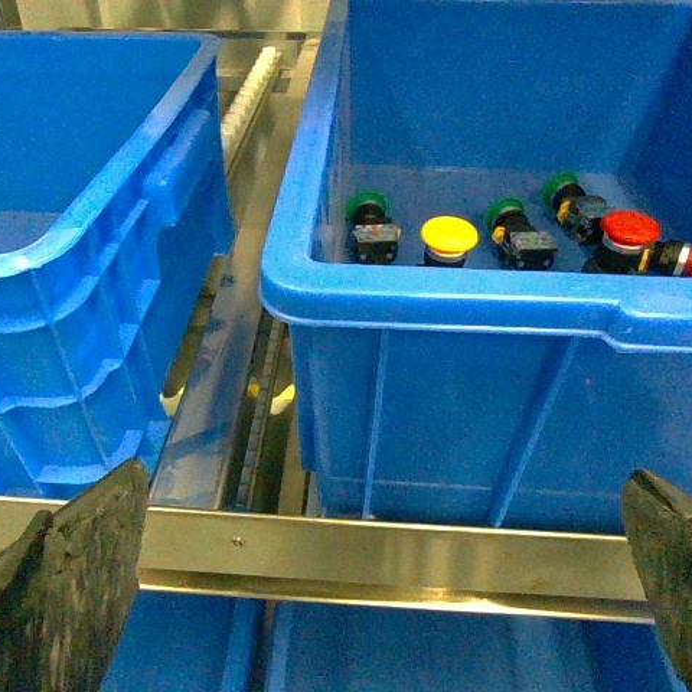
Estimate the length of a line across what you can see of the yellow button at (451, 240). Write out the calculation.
Actual size ≈ 4.3 cm
Edges: (421, 240), (479, 240)
Apparent size = 479 - 421 = 58 px
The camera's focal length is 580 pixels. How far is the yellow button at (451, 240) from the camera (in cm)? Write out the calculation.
Depth = focal length · actual size / apparent size = 580 · 4.3 / 58 = 43.0 cm
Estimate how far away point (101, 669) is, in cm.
8.6
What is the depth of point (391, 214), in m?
0.55
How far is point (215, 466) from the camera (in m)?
0.32
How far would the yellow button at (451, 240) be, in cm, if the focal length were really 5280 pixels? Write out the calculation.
Depth = focal length · actual size / apparent size = 5280 · 4.3 / 58 = 391.4 cm
